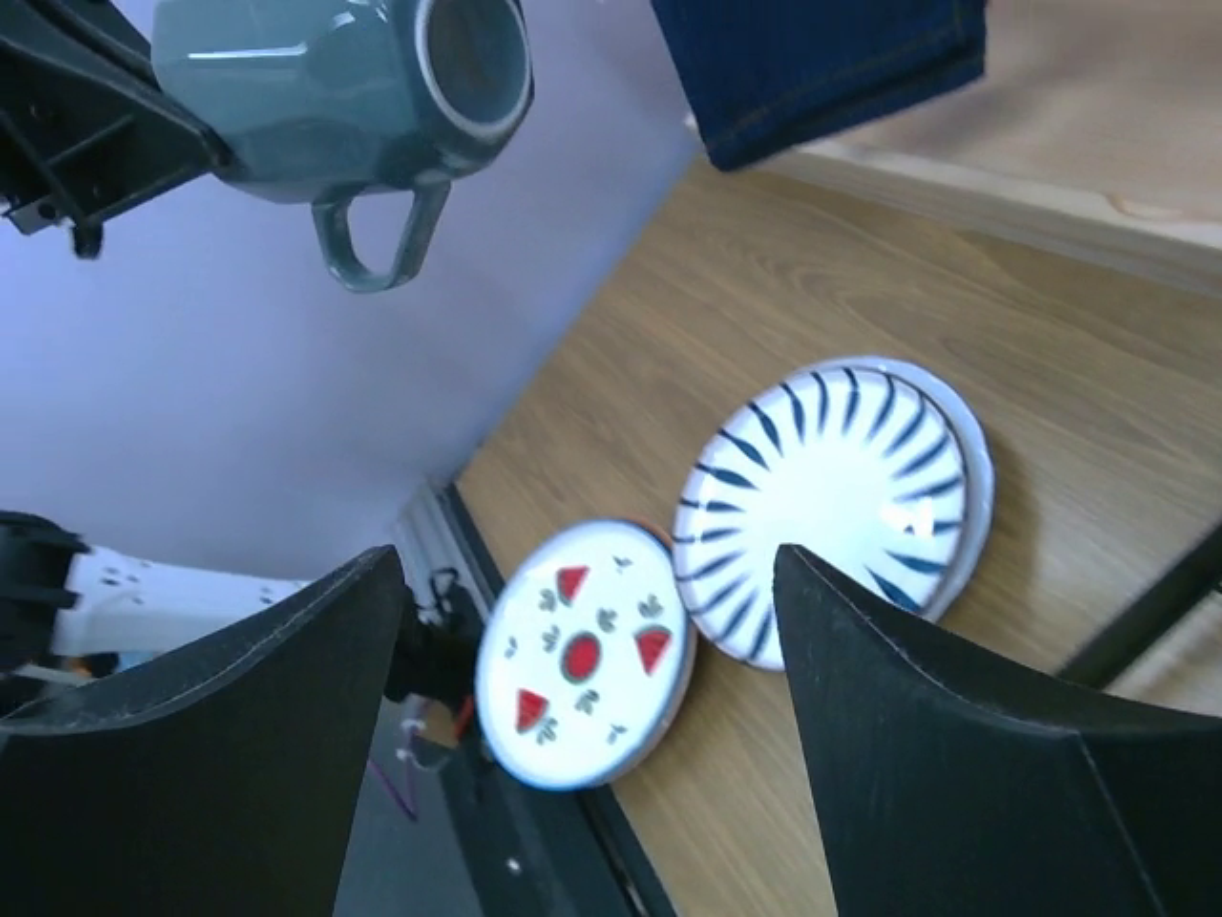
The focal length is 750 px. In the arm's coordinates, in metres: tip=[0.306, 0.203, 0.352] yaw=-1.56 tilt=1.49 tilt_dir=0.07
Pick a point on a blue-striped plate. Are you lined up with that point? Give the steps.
Blue-striped plate: pixel (842, 463)
Going straight down, the gripper lands at: (1071, 793)
Error right in the picture ~ -0.060 m
Error up in the picture ~ 0.200 m
Picture right, in the arm's axes = (cos(yaw), sin(yaw)) = (cos(-1.56), sin(-1.56)) = (0.011, -1.000)
Picture up, in the arm's axes = (-sin(yaw), cos(yaw)) = (1.000, 0.011)
Move = error right * picture right + error up * picture up = -0.060 * (0.011, -1.000) + 0.200 * (1.000, 0.011) = (0.199, 0.062) m
Target = tip + move = (0.306, 0.203) + (0.199, 0.062) = (0.505, 0.265) m
Distance to move = sqrt(0.199**2 + 0.062**2) = 0.208 m
Lined up (within 0.02 m)? 0.208 >= 0.02, so no
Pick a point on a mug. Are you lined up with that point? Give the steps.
Mug: pixel (337, 100)
Going straight down, the gripper lands at: (1071, 793)
Error right in the picture ~ -0.052 m
Error up in the picture ~ 0.155 m
Picture right, in the arm's axes = (cos(yaw), sin(yaw)) = (cos(-1.56), sin(-1.56)) = (0.011, -1.000)
Picture up, in the arm's axes = (-sin(yaw), cos(yaw)) = (1.000, 0.011)
Move = error right * picture right + error up * picture up = -0.052 * (0.011, -1.000) + 0.155 * (1.000, 0.011) = (0.154, 0.054) m
Target = tip + move = (0.306, 0.203) + (0.154, 0.054) = (0.460, 0.257) m
Distance to move = sqrt(0.154**2 + 0.054**2) = 0.163 m
Lined up (within 0.02 m)? 0.163 >= 0.02, so no
